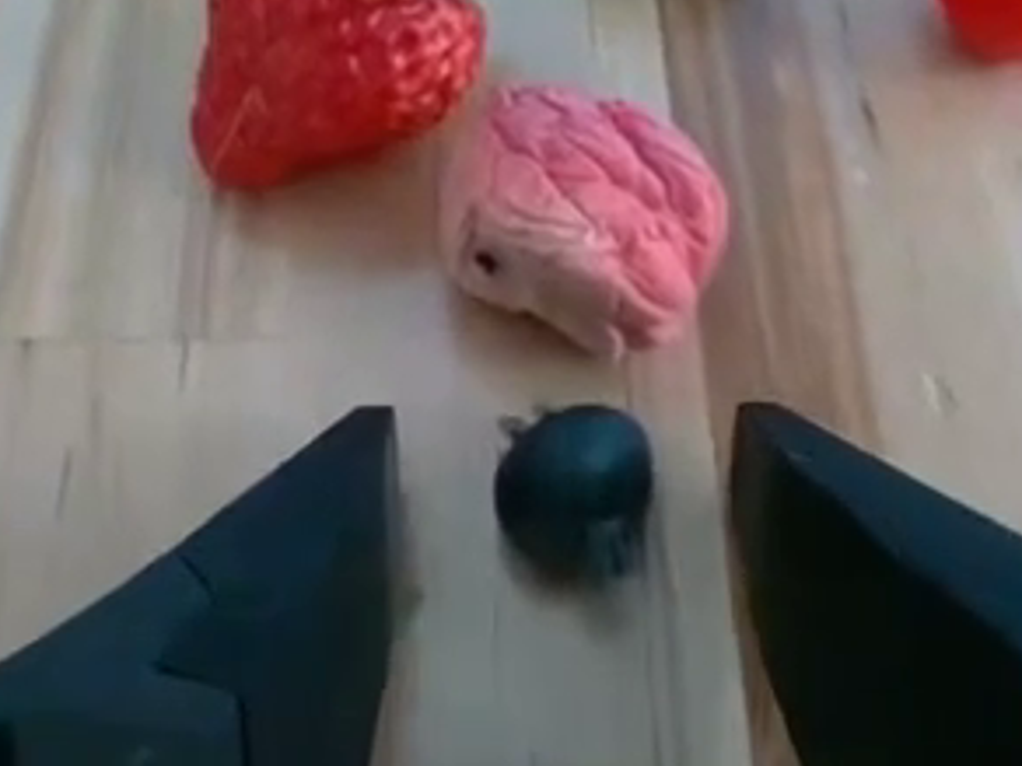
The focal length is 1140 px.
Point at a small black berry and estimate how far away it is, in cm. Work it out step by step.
Pixel: (579, 487)
Edges: (495, 496), (652, 496)
Size in the image = 652 - 495 = 157 px
Real size ≈ 1.4 cm
Depth = focal length * real size / size in the image = 1140 * 1.4 / 157 = 10.2 cm
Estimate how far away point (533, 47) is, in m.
0.142
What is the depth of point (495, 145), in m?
0.111
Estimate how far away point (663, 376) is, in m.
0.118
